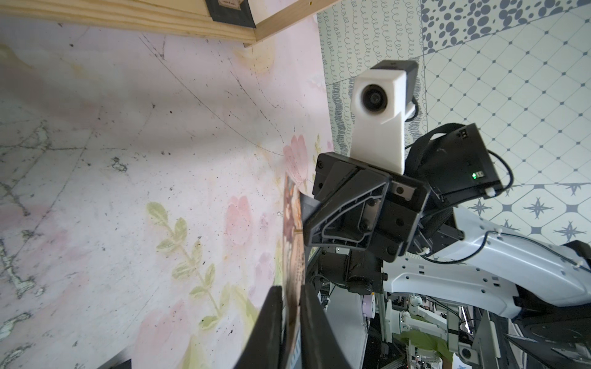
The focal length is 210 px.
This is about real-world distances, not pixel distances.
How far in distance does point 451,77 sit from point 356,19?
0.313 meters

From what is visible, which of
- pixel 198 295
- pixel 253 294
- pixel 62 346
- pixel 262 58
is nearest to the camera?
pixel 62 346

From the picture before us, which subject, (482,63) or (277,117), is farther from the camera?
(482,63)

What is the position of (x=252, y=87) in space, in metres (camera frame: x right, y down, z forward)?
(-0.063, -0.139, 0.332)

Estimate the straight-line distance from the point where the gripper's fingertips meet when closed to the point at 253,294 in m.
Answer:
0.246

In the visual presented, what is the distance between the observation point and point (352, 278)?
42.6cm

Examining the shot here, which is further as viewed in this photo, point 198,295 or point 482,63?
point 482,63

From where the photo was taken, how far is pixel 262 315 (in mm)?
75

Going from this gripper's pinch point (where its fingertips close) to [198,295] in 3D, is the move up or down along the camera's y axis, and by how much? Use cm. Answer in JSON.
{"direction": "down", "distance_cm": 7.1}

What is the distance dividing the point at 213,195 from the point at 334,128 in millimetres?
570

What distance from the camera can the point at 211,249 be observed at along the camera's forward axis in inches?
9.85

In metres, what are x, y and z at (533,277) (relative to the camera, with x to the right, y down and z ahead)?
(0.319, 0.121, 0.273)

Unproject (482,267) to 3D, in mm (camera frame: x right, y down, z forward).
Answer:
(260, 112, 281)

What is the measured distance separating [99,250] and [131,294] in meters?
0.046

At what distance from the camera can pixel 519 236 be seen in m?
0.292

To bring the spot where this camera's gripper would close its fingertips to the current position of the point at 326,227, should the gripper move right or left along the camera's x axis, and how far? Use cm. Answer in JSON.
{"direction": "right", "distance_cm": 2.4}

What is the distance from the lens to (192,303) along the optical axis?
0.739 feet

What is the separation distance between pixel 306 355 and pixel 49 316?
18.5 centimetres

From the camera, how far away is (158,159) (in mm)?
203

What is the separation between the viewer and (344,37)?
0.651m

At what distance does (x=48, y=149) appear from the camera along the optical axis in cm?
14.1

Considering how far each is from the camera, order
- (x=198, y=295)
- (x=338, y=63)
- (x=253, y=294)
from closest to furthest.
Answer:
(x=198, y=295) → (x=253, y=294) → (x=338, y=63)

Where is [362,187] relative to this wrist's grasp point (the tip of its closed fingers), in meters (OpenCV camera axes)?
(0.054, -0.045, 0.064)

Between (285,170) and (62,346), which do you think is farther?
(285,170)

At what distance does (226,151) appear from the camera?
0.915 ft

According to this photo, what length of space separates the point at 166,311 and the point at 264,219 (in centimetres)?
17.1

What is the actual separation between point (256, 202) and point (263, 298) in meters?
0.142
